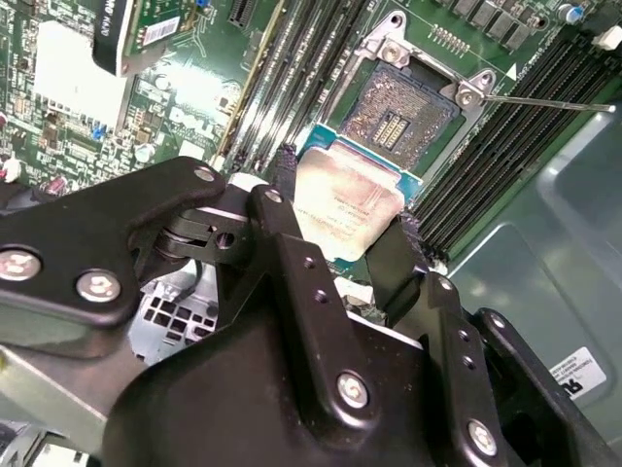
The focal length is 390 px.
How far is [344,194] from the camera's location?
0.466 feet

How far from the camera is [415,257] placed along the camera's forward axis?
0.433ft

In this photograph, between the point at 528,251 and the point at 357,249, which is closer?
the point at 357,249

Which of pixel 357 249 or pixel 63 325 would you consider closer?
pixel 63 325

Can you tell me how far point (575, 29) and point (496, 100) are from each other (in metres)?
0.046

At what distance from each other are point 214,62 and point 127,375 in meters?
0.178

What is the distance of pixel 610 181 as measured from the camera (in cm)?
18.5

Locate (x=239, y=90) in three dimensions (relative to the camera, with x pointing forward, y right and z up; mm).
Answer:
(208, -38, 76)

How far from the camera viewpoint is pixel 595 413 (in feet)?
0.484

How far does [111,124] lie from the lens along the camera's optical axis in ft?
0.706

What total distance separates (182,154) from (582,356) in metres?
0.227

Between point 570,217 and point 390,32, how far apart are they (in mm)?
131

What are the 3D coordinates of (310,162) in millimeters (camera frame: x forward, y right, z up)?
(136, 0, 24)

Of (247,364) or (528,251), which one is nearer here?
(247,364)

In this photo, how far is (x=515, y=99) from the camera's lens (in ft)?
0.577

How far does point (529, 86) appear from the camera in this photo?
0.197 meters

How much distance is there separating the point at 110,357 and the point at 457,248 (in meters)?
0.235

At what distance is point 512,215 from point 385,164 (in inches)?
5.28

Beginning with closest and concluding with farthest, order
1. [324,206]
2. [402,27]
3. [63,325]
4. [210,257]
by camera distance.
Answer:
1. [63,325]
2. [210,257]
3. [324,206]
4. [402,27]

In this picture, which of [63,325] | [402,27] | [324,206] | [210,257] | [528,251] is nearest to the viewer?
[63,325]

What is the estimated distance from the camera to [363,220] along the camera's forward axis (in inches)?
5.87

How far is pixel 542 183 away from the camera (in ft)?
0.731

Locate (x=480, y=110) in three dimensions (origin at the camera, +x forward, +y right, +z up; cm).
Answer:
(20.6, 9.2, 6.5)
